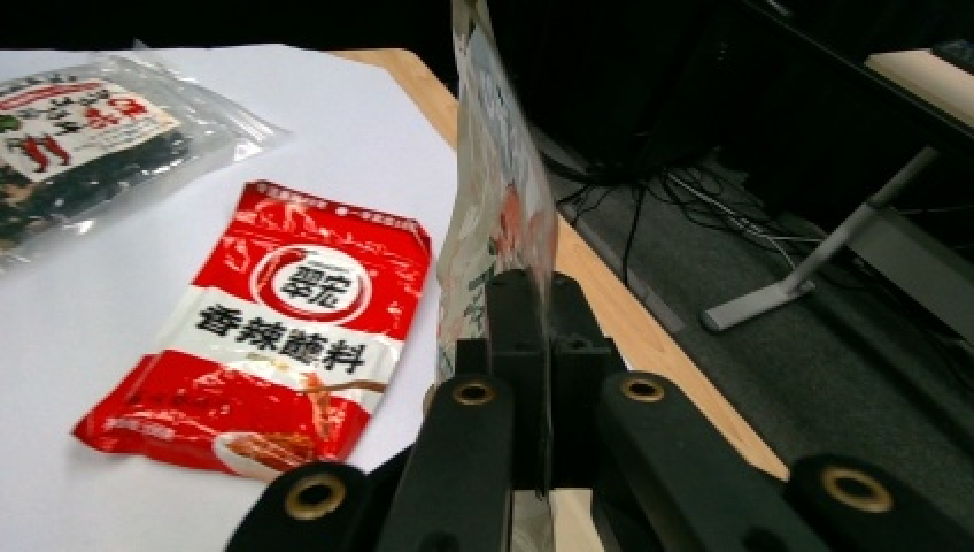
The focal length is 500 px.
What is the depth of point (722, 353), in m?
1.373
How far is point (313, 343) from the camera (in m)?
0.338
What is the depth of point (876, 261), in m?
1.359
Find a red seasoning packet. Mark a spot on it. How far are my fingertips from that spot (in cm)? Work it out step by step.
Where the fingertips would meet: at (525, 305), depth: about 11.2 cm
Red seasoning packet: at (249, 401), depth: about 29.1 cm
Ahead = object depth - fingertip depth = 29.1 - 11.2 = 17.9 cm
Right of the fingertips: about -14.7 cm
Down from the fingertips: about 6.7 cm
Distance = sqrt(ahead^2 + right^2 + down^2) = sqrt(17.9^2 + (-14.7)^2 + 6.7^2) = 24.1 cm
